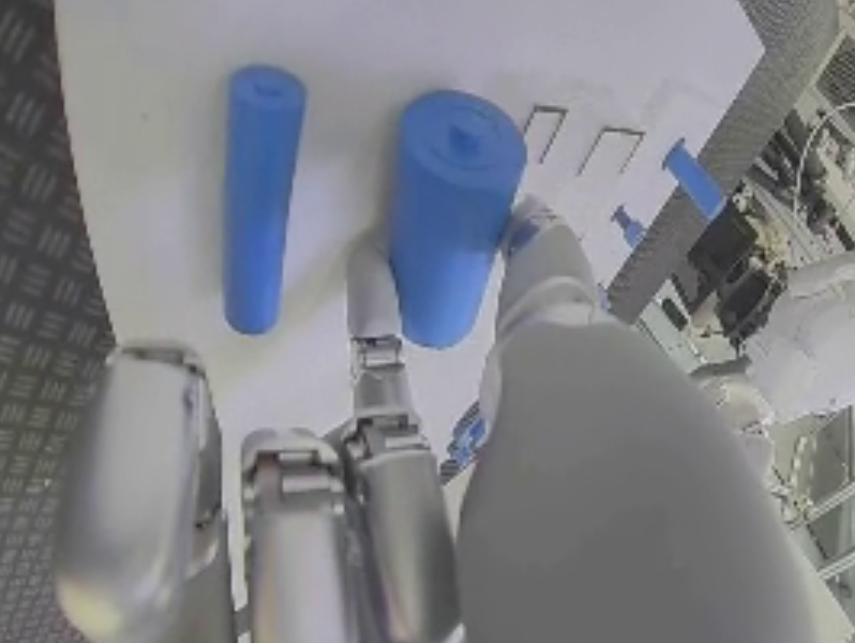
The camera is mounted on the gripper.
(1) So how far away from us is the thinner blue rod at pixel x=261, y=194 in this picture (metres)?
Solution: 0.073 m
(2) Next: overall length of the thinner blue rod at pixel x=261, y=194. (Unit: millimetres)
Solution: 48 mm
